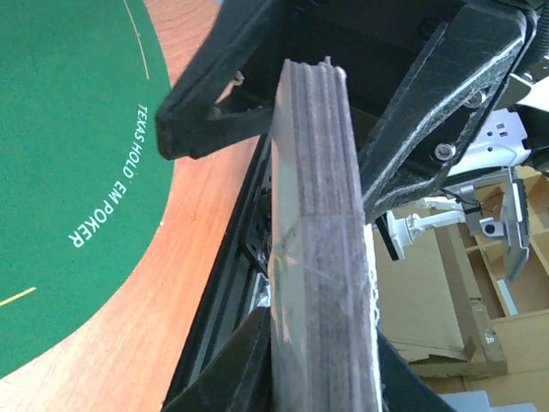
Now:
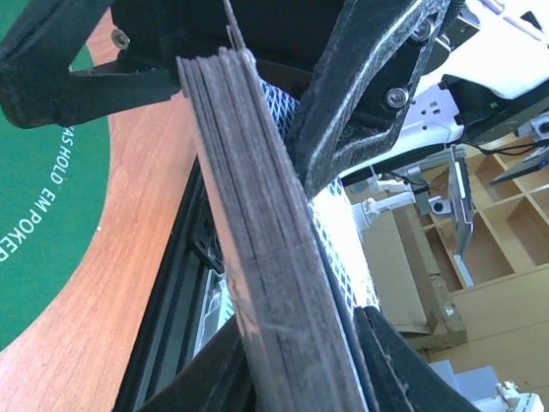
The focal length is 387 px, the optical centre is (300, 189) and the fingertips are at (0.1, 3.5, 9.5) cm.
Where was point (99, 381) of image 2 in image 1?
[153, 373]
